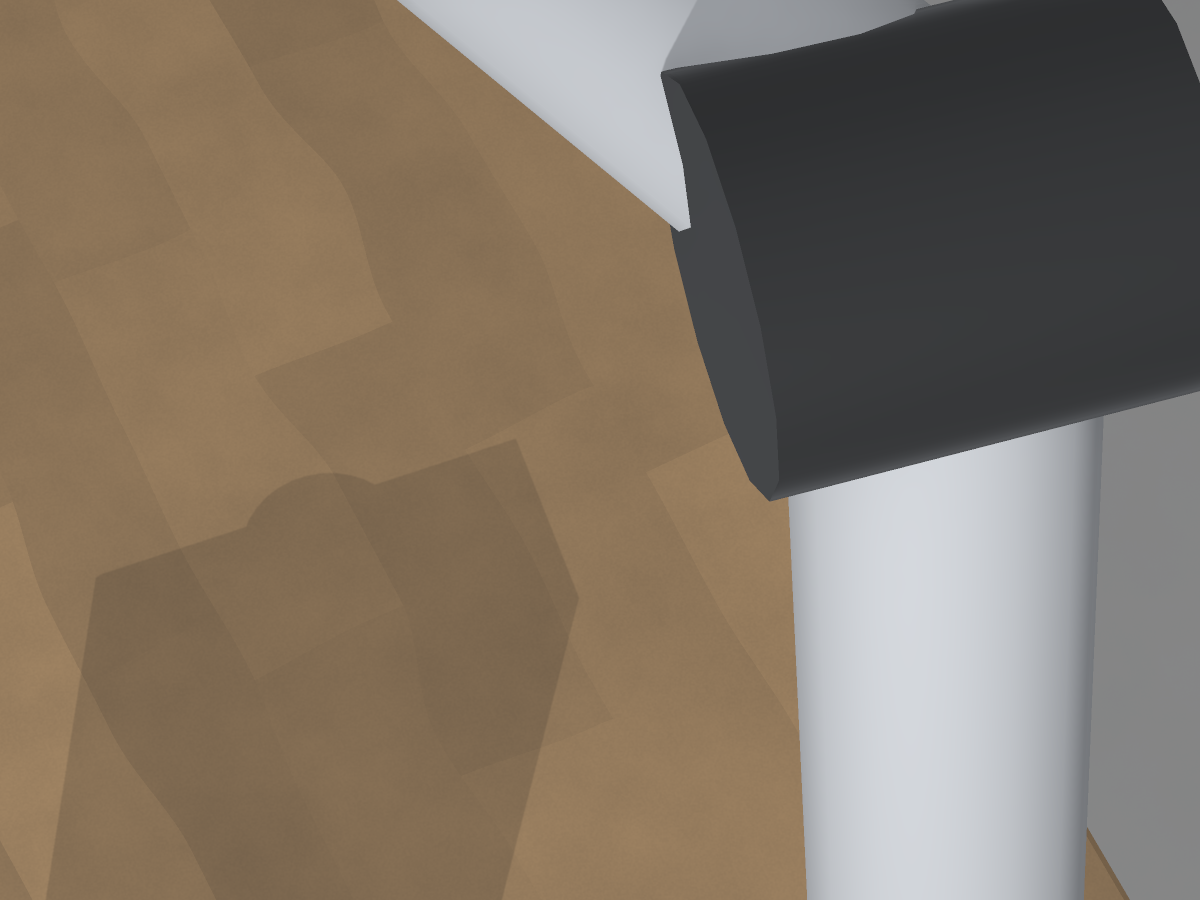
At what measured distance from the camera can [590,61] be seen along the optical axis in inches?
28.42

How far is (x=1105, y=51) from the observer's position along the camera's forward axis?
2.269 feet

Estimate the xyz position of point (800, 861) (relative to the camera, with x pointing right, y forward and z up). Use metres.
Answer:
(0.054, 1.228, -0.110)

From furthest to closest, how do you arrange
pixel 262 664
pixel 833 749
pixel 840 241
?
pixel 262 664, pixel 833 749, pixel 840 241

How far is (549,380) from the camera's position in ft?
4.238

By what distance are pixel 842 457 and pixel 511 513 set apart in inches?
22.80

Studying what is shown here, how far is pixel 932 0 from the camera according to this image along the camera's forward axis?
243.7 cm

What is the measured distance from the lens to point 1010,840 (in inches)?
31.85

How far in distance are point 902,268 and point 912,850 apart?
0.162 metres

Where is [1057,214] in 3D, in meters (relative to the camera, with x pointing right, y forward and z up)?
(0.068, 0.684, 0.035)

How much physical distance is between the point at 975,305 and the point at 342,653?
589 mm

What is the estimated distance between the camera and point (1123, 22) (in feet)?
2.282

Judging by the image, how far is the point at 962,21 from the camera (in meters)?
0.701

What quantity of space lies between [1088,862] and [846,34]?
55.8 centimetres

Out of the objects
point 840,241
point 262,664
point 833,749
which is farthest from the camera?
point 262,664

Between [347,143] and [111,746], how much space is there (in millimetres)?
197

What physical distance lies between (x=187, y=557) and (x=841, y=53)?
0.596 meters

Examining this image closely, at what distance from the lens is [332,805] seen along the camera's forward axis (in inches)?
48.65

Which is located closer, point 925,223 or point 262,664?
point 925,223

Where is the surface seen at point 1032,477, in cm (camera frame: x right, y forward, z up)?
(6.9, 73.0, -0.4)

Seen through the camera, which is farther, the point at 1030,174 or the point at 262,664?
the point at 262,664

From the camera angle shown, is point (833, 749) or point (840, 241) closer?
point (840, 241)

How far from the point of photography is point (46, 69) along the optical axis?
4.384 feet
